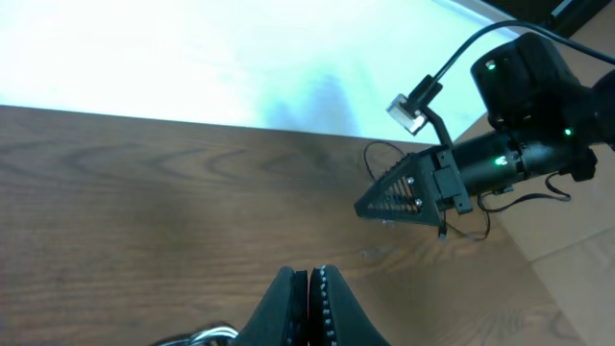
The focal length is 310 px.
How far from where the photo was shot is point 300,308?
77 millimetres

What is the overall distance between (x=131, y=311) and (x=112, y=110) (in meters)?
0.336

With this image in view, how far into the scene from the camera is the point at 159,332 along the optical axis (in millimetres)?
379

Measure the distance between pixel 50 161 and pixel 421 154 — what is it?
496 mm

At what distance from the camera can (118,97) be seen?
1.680 ft

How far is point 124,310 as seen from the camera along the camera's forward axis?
1.231ft

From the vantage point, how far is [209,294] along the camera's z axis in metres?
0.430

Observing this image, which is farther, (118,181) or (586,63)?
(586,63)

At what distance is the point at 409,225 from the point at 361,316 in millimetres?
684

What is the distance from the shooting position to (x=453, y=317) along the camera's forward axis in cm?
60.1

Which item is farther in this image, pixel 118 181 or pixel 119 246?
pixel 118 181

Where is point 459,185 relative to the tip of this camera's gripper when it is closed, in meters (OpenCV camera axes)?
(0.130, -0.024, 0.173)

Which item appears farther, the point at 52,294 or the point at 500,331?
the point at 500,331

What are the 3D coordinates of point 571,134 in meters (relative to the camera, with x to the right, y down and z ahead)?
(0.215, -0.032, 0.254)

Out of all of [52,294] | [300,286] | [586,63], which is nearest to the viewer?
[300,286]

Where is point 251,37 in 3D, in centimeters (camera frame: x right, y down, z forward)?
(-9.5, -22.0, 50.5)

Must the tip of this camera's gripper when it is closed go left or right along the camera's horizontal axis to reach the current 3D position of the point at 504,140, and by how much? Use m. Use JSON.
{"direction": "right", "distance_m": 0.176}

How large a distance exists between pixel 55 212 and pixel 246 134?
345 mm

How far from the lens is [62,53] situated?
430 millimetres

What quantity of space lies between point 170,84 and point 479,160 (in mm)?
478

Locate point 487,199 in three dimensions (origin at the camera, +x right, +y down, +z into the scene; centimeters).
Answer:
(53.8, 7.9, 93.8)

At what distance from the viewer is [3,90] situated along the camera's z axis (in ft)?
1.461

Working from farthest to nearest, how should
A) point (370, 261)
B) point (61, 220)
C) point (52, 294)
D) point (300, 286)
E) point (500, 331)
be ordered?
point (500, 331)
point (370, 261)
point (61, 220)
point (52, 294)
point (300, 286)

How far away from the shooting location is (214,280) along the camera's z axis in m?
0.445

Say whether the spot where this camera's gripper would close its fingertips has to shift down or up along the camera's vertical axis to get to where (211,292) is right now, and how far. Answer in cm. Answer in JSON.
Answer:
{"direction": "down", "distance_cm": 13.2}

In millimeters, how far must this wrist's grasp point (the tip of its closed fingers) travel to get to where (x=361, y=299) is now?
484

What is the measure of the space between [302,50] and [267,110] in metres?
0.147
